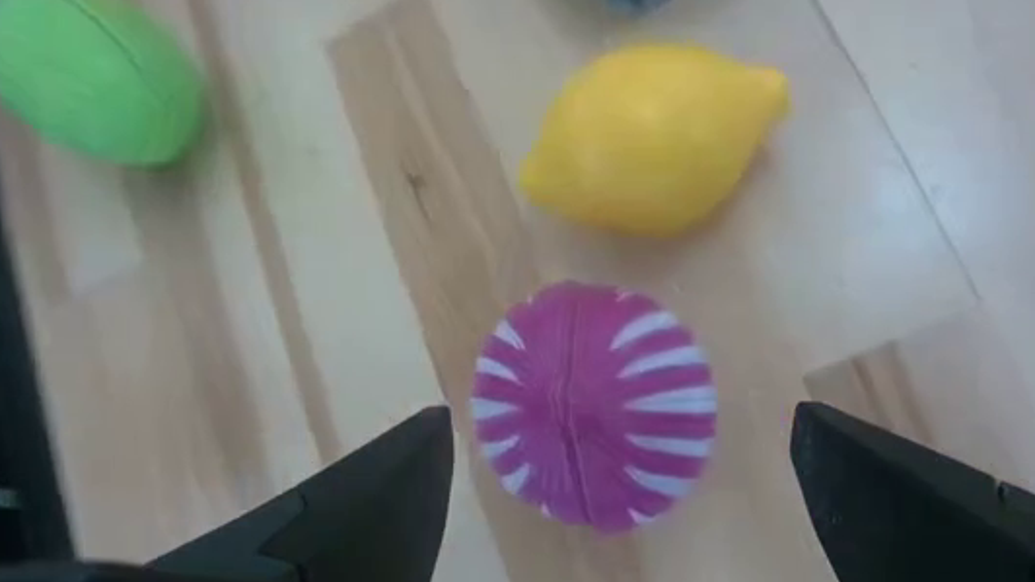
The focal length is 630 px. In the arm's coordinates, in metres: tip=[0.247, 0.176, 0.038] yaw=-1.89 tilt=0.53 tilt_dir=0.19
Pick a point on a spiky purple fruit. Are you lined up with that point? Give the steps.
Spiky purple fruit: at (594, 407)
Where the gripper would land: (639, 421)
Gap right in the image ≈ -0.009 m
Gap up in the image ≈ 0.002 m
Image right, in the arm's axes = (cos(yaw), sin(yaw)) = (cos(-1.89), sin(-1.89)) = (-0.314, -0.949)
Image up, in the arm's axes = (-sin(yaw), cos(yaw)) = (0.949, -0.314)
Move = gap right · image right + gap up · image up = -0.009 · (-0.314, -0.949) + 0.002 · (0.949, -0.314) = (0.005, 0.008) m
New position = tip + move = (0.247, 0.176) + (0.005, 0.008) = (0.252, 0.184) m
Length of the move = √(0.005² + 0.008²) = 0.009 m
Lined up (within 0.02 m)? 0.009 < 0.02, so yes
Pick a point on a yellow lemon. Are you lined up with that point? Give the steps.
Yellow lemon: at (654, 135)
Where the gripper would land: (639, 421)
Gap right in the image ≈ 0.003 m
Gap up in the image ≈ 0.058 m
Image right, in the arm's axes = (cos(yaw), sin(yaw)) = (cos(-1.89), sin(-1.89)) = (-0.314, -0.949)
Image up, in the arm's axes = (-sin(yaw), cos(yaw)) = (0.949, -0.314)
Move = gap right · image right + gap up · image up = 0.003 · (-0.314, -0.949) + 0.058 · (0.949, -0.314) = (0.054, -0.021) m
New position = tip + move = (0.247, 0.176) + (0.054, -0.021) = (0.301, 0.155) m
Length of the move = √(0.054² + (-0.021)²) = 0.058 m
Lined up (within 0.02 m)? 0.058 ≥ 0.02, so no
